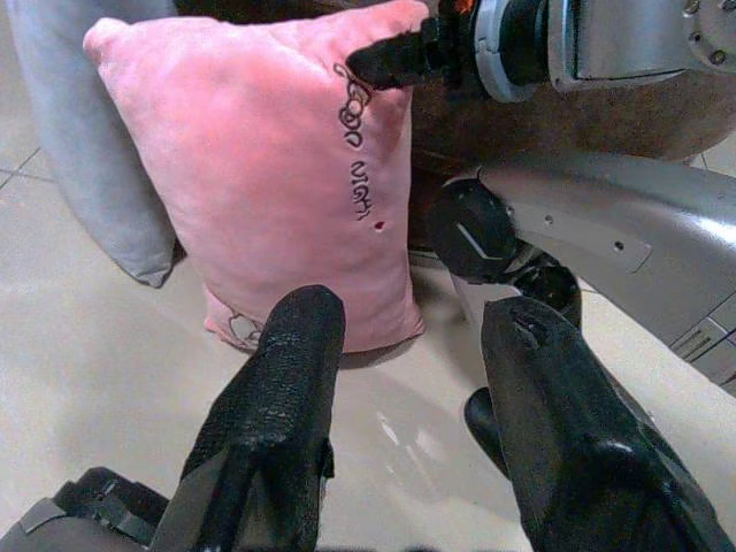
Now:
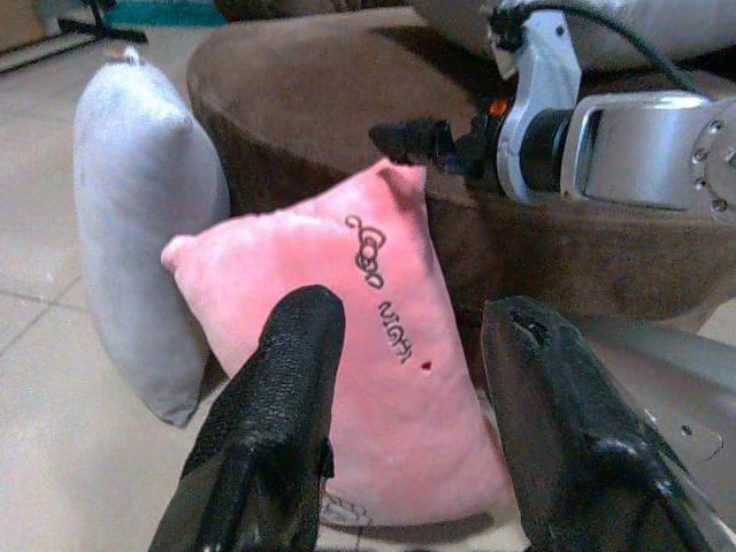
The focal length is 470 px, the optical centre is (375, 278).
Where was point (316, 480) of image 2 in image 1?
on the gripper
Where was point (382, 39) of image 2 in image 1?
out of view
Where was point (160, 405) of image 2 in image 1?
[133, 266]
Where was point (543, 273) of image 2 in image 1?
[508, 112]
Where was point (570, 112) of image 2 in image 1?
out of view
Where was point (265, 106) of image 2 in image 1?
out of view
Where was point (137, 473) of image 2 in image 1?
[116, 328]
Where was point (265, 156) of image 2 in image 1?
out of view
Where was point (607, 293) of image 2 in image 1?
[572, 137]
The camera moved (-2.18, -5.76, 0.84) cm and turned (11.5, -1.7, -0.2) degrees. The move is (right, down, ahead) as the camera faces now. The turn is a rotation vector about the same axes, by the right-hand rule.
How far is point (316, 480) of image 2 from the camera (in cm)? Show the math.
In image 1: it moves with the camera, so can't triangulate
Depth ≈ 7.2 cm
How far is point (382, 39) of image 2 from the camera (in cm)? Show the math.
In image 1: out of view, so can't triangulate
Depth ≈ 48.9 cm
